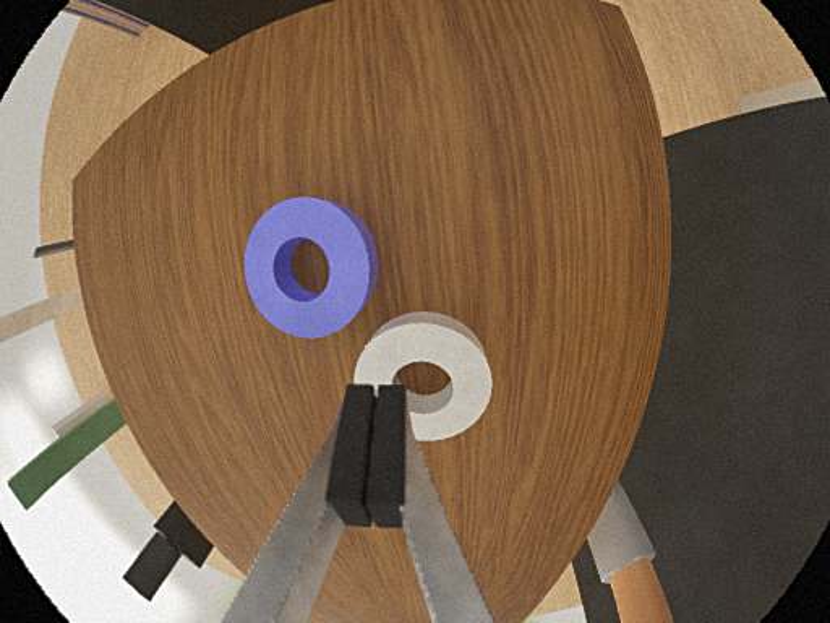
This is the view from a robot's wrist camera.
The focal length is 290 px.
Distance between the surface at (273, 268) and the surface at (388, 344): 70 millimetres
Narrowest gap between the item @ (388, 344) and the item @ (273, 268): 14 millimetres
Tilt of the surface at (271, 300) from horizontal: 0°
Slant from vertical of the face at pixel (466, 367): 90°
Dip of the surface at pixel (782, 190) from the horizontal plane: 90°
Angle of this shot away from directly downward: 17°
